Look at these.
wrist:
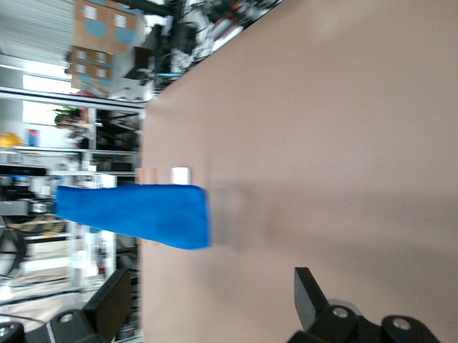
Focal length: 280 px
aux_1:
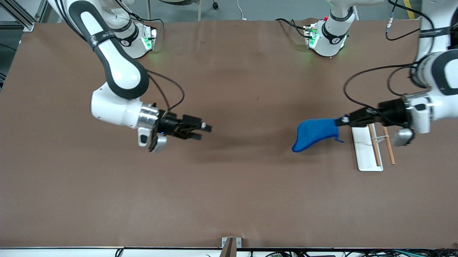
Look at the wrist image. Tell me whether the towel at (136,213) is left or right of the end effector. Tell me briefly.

Hmm, left.

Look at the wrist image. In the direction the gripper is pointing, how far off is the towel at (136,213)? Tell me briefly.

Roughly 398 millimeters.

